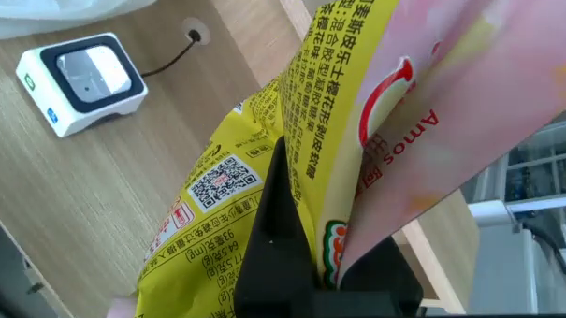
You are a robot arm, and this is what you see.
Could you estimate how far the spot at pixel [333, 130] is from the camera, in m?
Roughly 0.063 metres.
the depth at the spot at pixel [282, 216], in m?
Roughly 0.082 metres.
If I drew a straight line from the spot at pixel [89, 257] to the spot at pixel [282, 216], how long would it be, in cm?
Roughly 39.7 centimetres.
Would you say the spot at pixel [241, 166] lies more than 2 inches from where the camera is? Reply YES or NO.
YES.
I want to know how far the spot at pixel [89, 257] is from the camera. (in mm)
Roughly 376 millimetres.
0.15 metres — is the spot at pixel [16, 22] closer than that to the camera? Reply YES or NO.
NO.
